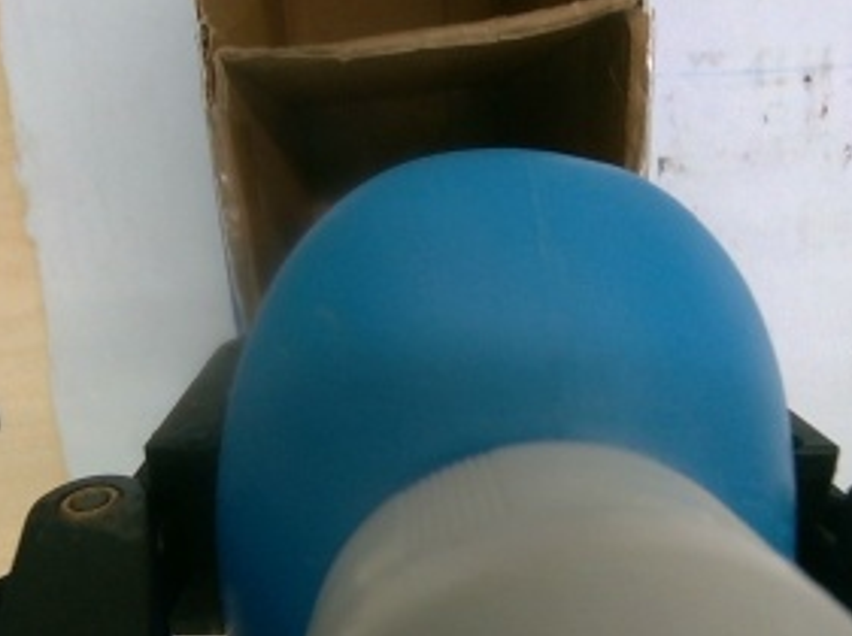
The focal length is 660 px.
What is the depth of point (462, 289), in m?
0.078
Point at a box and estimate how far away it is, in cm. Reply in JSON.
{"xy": [310, 49], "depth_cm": 14.7}
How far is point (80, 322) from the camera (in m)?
0.334
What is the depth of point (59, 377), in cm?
34.1
